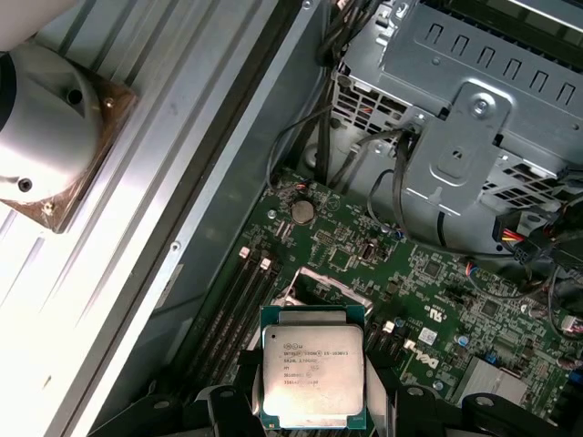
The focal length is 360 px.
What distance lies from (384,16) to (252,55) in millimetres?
107

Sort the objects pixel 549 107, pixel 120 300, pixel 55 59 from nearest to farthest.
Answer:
1. pixel 120 300
2. pixel 549 107
3. pixel 55 59

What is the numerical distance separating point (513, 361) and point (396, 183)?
192 millimetres

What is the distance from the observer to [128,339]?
0.173 metres

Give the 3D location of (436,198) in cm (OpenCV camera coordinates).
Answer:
(9.5, -1.7, 23.6)

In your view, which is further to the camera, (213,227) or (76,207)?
(76,207)

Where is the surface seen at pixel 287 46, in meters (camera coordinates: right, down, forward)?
(-0.002, -0.088, 0.179)

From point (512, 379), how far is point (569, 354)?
2.16 inches

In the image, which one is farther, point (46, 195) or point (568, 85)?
point (46, 195)

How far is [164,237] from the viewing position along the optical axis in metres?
0.175

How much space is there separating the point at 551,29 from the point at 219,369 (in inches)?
14.11

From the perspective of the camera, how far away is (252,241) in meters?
0.322

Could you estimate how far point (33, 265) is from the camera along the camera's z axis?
1.167 ft

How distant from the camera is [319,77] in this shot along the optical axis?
31.9 centimetres

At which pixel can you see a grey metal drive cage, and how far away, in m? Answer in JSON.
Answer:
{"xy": [474, 109], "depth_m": 0.239}

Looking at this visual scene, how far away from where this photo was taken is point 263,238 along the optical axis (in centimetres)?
32.3

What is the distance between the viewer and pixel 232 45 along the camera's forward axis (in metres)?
0.356

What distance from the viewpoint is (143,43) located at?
36.3cm
